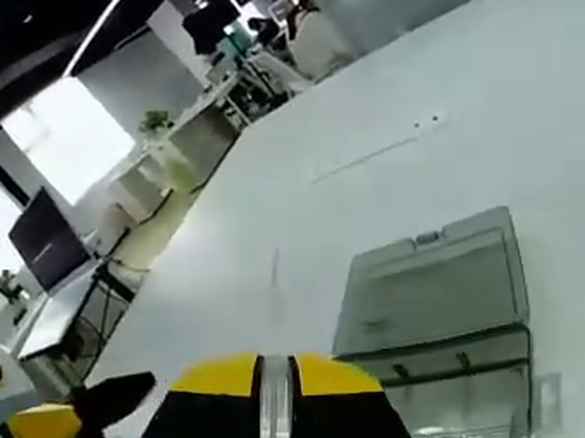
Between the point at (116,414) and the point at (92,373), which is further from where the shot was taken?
The point at (92,373) is farther.
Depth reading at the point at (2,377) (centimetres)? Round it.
Roughly 18 centimetres from the viewpoint.
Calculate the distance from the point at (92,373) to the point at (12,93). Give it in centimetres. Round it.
Estimated: 502 centimetres.
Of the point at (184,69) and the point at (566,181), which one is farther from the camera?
That's the point at (184,69).
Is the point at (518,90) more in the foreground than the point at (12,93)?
yes
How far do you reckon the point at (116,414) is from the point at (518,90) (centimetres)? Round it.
Around 60 centimetres, point to point.
